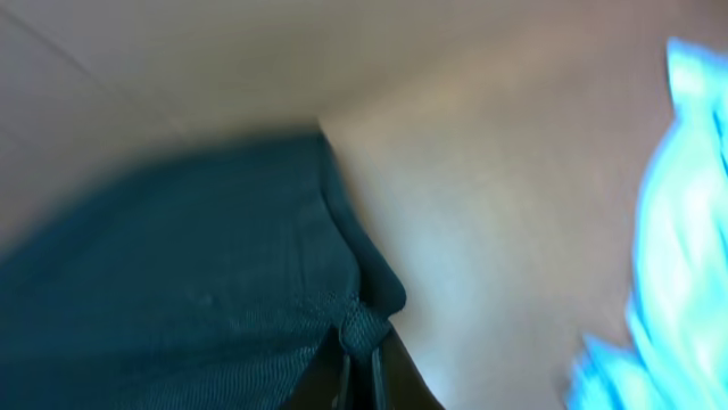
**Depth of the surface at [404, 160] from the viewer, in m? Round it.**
0.52

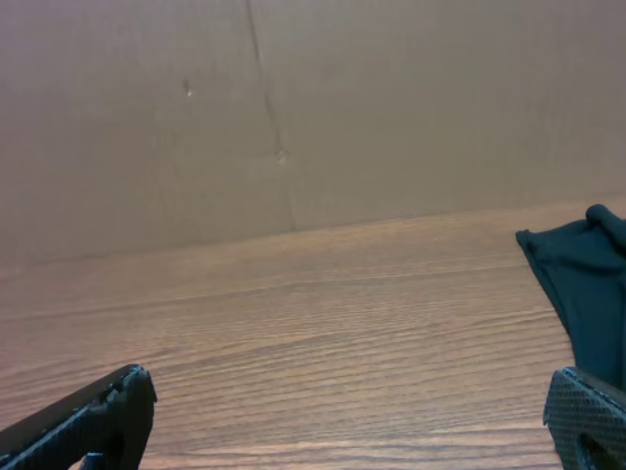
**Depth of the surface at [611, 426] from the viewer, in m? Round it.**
0.07

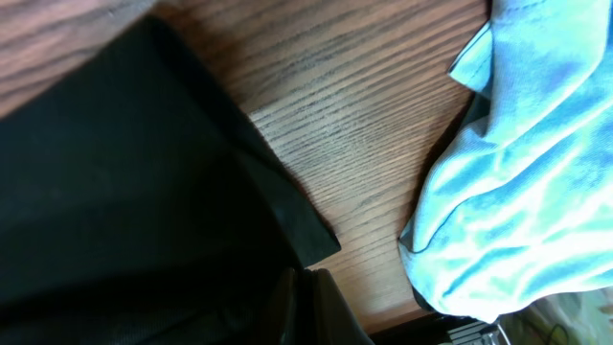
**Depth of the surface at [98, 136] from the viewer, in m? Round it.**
0.12

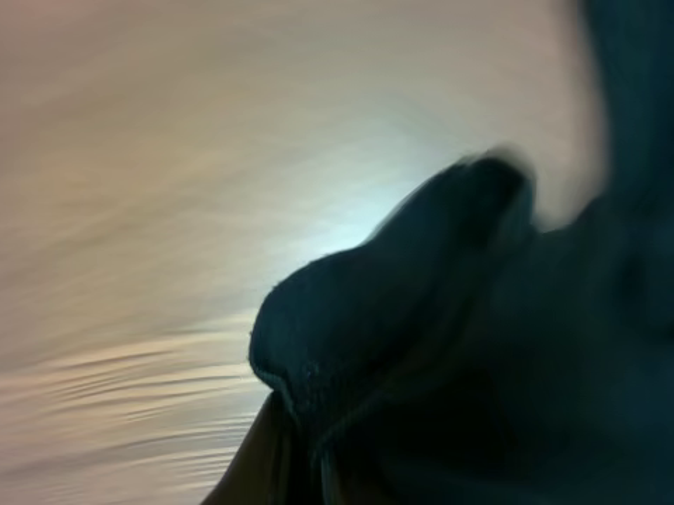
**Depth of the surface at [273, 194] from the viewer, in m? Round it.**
0.33

